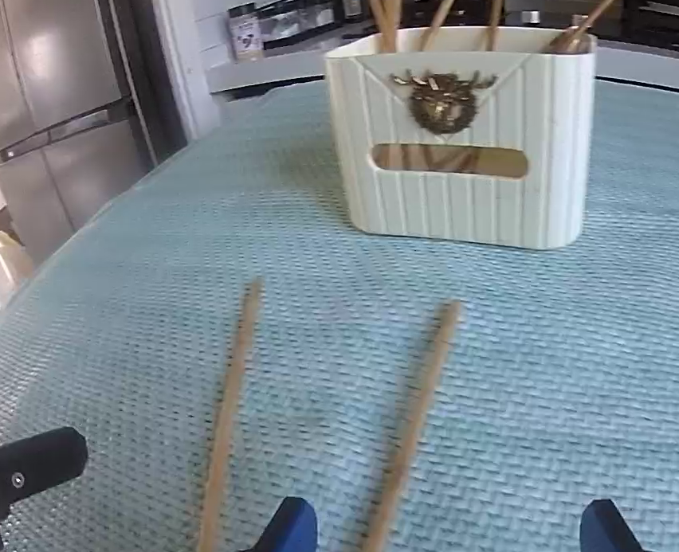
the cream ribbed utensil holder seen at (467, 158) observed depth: 27 centimeters.
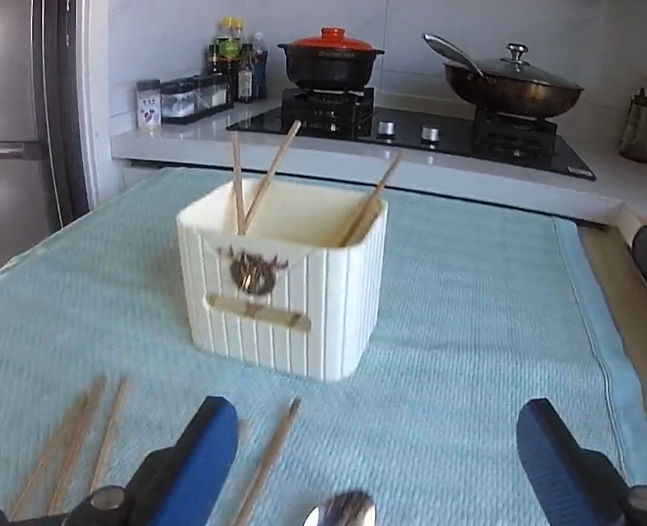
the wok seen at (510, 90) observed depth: 82 centimeters.
